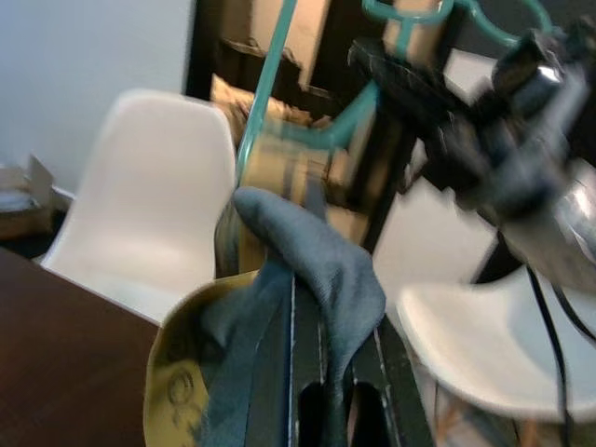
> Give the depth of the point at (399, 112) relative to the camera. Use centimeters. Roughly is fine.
22 centimeters
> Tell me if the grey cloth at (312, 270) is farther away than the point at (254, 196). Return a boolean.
false
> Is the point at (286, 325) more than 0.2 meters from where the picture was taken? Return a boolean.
false
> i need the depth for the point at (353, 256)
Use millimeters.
91 millimeters
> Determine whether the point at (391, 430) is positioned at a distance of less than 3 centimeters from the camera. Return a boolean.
false
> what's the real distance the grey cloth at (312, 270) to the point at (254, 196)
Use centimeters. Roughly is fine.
4 centimeters
